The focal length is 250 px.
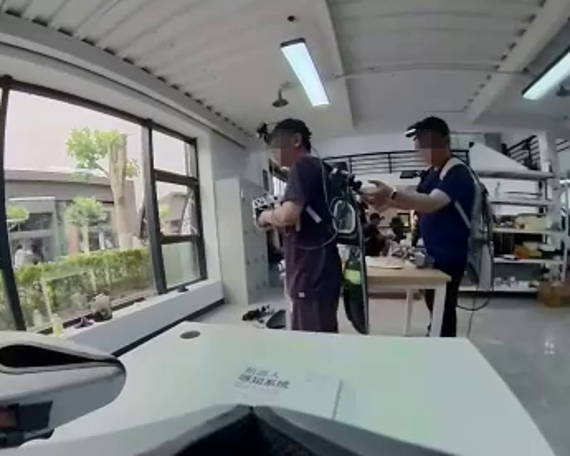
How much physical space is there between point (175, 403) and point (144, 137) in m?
3.23

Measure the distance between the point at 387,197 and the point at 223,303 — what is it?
3.03 metres

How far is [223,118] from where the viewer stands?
3.83 m

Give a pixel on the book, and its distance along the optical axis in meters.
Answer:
(286, 387), 0.357 meters

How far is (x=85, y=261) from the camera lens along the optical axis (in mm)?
1951

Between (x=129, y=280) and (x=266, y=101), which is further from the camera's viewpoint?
(x=266, y=101)

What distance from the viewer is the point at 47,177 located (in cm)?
166.1

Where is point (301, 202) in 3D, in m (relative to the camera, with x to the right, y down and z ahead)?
(0.072, -0.113, 1.108)

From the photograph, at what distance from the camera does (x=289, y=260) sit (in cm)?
119.9

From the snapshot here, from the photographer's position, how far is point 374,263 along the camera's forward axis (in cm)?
178.2

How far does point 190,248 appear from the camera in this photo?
3.52 m

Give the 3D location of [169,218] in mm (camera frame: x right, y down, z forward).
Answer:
(-1529, -162, 3137)

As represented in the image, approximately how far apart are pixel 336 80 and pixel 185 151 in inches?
89.24

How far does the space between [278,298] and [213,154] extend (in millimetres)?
2386

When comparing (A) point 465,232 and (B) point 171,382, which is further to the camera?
(A) point 465,232

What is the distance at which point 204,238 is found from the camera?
11.918ft

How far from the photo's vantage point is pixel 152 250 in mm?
2740

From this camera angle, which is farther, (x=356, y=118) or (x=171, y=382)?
(x=356, y=118)
